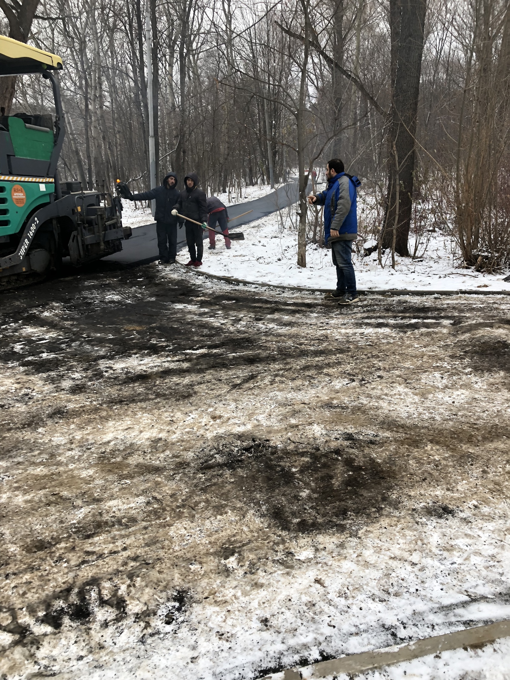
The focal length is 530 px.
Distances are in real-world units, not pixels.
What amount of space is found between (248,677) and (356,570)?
661 millimetres

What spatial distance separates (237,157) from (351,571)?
32137mm

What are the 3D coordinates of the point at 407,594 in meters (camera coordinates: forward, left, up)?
(2.16, -0.63, -1.04)

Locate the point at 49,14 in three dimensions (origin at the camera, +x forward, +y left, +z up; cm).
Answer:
(2650, 1037, 1641)

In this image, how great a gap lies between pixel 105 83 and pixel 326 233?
123ft

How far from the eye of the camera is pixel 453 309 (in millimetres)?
6449

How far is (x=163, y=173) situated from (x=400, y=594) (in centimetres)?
2440

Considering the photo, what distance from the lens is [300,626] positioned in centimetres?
203

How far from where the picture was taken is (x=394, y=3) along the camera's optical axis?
9.37m

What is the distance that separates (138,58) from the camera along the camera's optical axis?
22562 mm

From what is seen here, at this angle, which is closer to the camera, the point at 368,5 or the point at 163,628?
the point at 163,628

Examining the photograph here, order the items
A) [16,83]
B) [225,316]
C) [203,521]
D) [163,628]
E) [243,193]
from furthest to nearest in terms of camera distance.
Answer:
[243,193] → [16,83] → [225,316] → [203,521] → [163,628]

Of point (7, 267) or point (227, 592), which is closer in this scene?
point (227, 592)

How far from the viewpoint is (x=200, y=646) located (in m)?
1.98

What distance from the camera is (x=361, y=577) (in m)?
2.25

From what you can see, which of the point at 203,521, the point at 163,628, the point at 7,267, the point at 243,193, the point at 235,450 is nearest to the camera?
the point at 163,628

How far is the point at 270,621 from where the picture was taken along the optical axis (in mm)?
2059

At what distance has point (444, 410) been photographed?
12.3 ft

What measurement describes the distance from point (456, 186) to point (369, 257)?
2.18 m

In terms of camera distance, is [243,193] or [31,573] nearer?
[31,573]

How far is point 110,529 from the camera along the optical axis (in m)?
2.60

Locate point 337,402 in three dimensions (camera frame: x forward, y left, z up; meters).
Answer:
(3.93, -0.61, -0.47)

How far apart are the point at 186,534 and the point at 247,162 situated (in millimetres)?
38080
